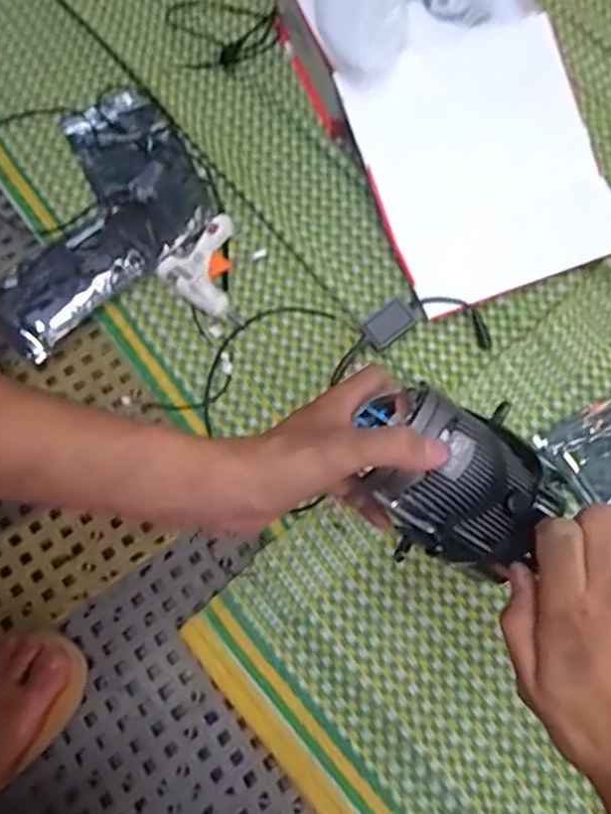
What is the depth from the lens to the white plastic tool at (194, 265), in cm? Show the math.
Edges: (218, 214), (218, 318)
Physical span across the view ≈ 12.3 cm
Span in pixels = 318 - 214 = 104 px
Focal length ≈ 650 px
Distance = focal length × physical span / span in pixels = 650 × 12.3 / 104 = 76.9 cm
